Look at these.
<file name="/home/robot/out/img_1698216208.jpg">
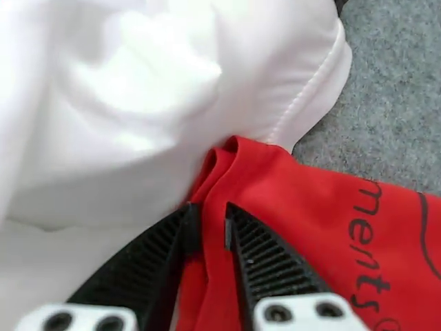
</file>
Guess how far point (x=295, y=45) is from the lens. around 115 millimetres
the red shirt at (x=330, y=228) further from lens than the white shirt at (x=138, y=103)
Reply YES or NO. YES
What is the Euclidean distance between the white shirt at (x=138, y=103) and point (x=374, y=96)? around 160 millimetres
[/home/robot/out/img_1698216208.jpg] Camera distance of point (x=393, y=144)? around 179 millimetres
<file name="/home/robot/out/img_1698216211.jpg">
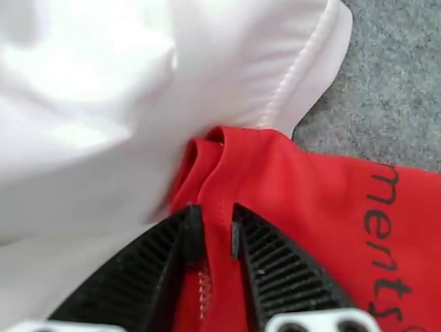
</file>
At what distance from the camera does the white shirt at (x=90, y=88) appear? around 71 millimetres
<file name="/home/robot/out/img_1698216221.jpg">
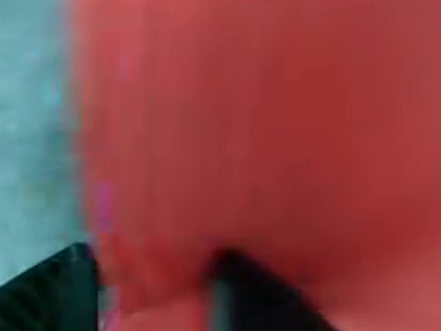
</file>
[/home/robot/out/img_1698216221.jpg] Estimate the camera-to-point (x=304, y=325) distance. around 106 millimetres
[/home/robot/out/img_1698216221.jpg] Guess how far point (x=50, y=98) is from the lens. around 90 millimetres
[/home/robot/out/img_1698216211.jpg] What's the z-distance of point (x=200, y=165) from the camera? around 124 millimetres
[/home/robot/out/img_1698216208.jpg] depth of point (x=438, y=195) around 177 millimetres
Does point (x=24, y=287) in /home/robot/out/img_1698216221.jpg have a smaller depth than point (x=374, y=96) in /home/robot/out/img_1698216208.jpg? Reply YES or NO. YES
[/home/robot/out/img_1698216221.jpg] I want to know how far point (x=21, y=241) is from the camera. around 103 millimetres
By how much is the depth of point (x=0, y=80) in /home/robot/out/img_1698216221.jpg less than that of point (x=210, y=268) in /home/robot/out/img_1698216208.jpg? 37 millimetres
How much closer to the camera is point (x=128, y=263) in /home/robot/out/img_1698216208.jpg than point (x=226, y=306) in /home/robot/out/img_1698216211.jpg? 31 millimetres
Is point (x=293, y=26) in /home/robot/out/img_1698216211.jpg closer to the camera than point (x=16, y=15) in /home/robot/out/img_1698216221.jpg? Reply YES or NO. NO
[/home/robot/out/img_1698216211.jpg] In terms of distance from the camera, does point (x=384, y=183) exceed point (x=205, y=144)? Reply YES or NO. YES
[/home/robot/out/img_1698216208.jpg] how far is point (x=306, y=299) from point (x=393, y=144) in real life around 138 millimetres
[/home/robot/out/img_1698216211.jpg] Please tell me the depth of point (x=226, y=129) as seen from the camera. around 125 millimetres
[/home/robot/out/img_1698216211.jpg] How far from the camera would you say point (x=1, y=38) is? around 70 millimetres
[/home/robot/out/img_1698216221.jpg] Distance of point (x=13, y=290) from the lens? around 107 millimetres
